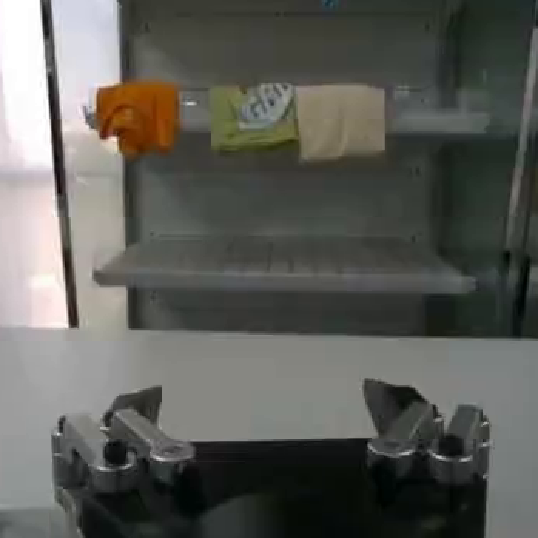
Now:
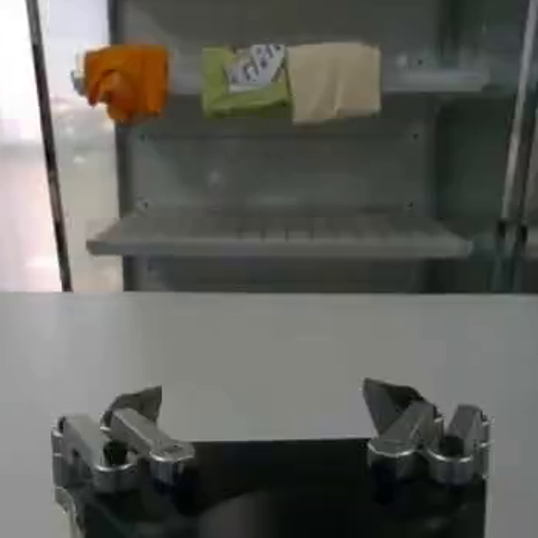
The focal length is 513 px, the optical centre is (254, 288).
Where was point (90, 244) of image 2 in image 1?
[97, 275]
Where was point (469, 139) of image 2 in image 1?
[472, 177]
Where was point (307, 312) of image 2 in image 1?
[315, 354]
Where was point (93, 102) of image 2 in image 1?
[104, 136]
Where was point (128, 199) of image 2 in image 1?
[135, 229]
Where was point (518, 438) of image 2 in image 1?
[529, 494]
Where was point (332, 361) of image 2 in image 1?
[341, 407]
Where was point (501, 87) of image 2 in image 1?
[503, 129]
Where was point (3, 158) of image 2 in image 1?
[12, 184]
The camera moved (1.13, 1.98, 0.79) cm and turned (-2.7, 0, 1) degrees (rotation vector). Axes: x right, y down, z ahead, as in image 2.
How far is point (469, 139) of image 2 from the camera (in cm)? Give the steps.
In image 1: (472, 177)
Lens distortion: small
With the camera's turn undone = (472, 177) rotated by (2.7, 0, -1) degrees = (472, 148)
Shift in y = 148 - 139 = 9 px, too small to triangulate
Depth by eye ~ 126.3 cm
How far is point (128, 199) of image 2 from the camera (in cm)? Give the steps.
In image 1: (135, 229)
Lens distortion: small
With the camera's turn undone = (135, 229) rotated by (2.7, 0, -1) degrees = (133, 206)
Shift in y = 206 - 199 = 7 px, too small to triangulate
Depth by eye ~ 155.2 cm
